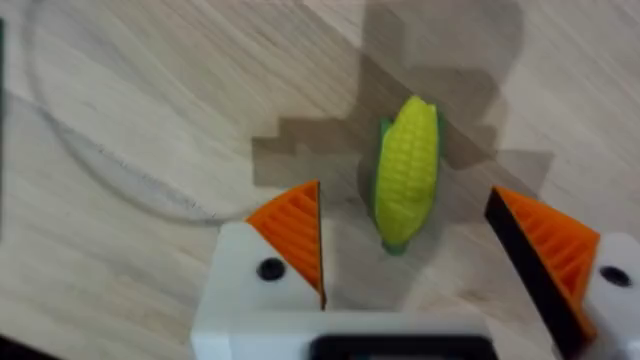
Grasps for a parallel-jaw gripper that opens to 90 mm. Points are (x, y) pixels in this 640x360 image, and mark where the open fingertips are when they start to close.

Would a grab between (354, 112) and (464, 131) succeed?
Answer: Yes

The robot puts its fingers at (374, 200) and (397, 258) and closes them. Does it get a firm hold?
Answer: No

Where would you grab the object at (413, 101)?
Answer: [[353, 172], [445, 177]]

